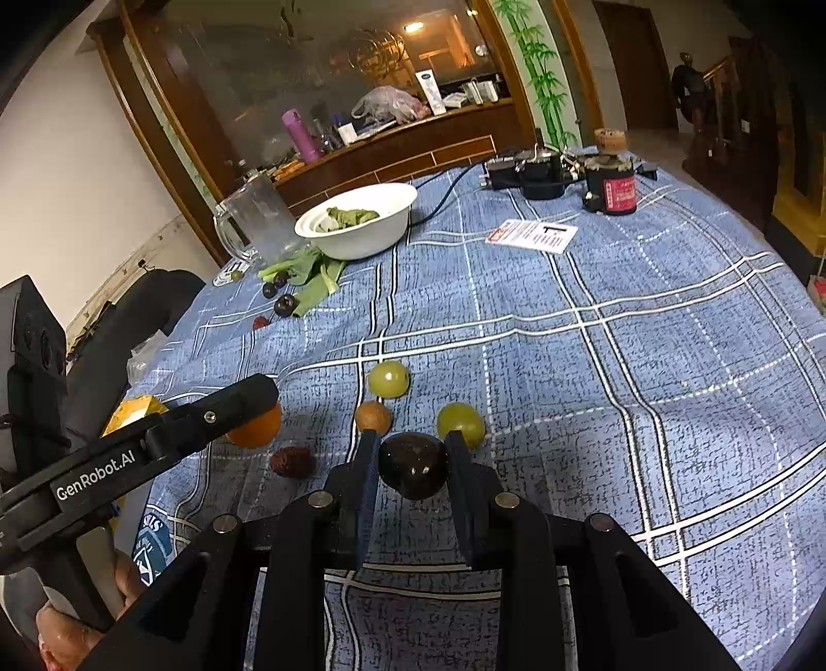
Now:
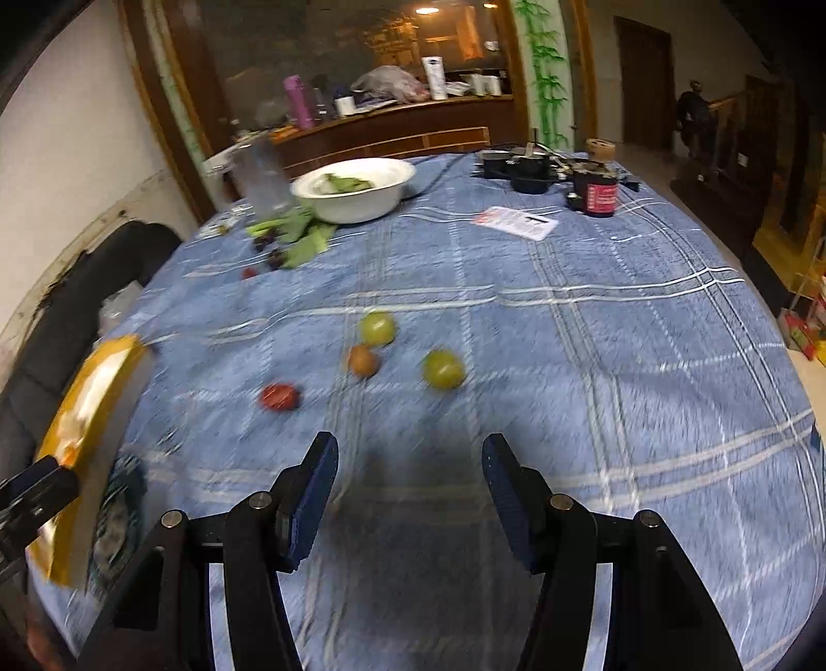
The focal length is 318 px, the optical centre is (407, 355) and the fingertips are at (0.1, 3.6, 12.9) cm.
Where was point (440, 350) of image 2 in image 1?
[457, 400]
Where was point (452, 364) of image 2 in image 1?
[471, 417]
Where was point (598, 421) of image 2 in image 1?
[640, 470]
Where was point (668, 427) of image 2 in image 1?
[720, 465]
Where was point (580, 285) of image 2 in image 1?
[610, 300]
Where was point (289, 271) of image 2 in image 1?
[298, 318]
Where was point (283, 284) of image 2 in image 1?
[292, 333]
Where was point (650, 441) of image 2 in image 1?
[700, 485]
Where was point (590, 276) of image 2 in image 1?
[621, 287]
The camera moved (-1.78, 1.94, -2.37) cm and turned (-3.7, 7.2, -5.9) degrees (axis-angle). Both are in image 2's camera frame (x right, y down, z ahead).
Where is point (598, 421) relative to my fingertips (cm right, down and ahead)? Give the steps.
In image 1: (640, 470)
Lens distortion: too large to triangulate
Estimated depth ≈ 15.3 cm
Right of the camera ≈ 10.7 cm
Down from the camera ≈ 3.7 cm
From the fingertips = (right, down, depth) − fingertips = (10.7, 3.7, 15.3) − (0.1, 3.6, 12.9) = (10.6, 0.1, 2.4) cm
Between the fingers? no
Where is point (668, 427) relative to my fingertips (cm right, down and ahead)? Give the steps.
In image 1: (720, 465)
Lens distortion: too large to triangulate
Estimated depth ≈ 13.4 cm
Right of the camera ≈ 15.1 cm
Down from the camera ≈ 4.2 cm
From the fingertips = (right, down, depth) − fingertips = (15.1, 4.2, 13.4) − (0.1, 3.6, 12.9) = (15.0, 0.6, 0.5) cm
Between the fingers? no
